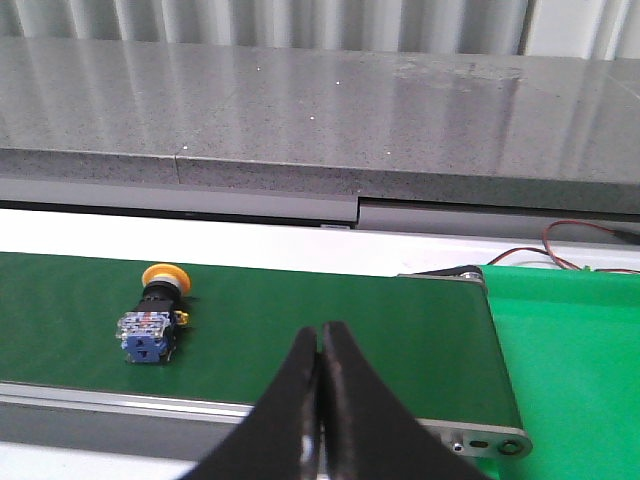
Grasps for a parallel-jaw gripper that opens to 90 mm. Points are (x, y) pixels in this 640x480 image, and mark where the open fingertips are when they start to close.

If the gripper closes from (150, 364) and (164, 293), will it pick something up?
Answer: No

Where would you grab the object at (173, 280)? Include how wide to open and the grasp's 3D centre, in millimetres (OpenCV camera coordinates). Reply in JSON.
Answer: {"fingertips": [[122, 309], [195, 343]], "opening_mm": 75, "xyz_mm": [-123, 75, 382]}

